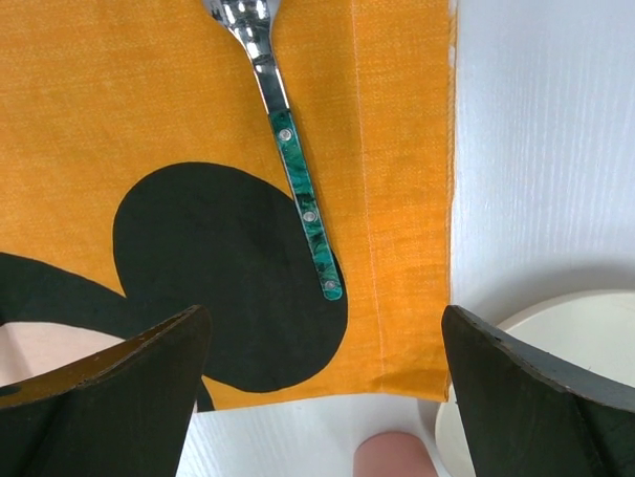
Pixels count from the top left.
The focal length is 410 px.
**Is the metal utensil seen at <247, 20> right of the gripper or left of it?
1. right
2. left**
2. left

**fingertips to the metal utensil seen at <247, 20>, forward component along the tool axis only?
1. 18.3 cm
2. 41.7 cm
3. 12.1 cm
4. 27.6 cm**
3. 12.1 cm

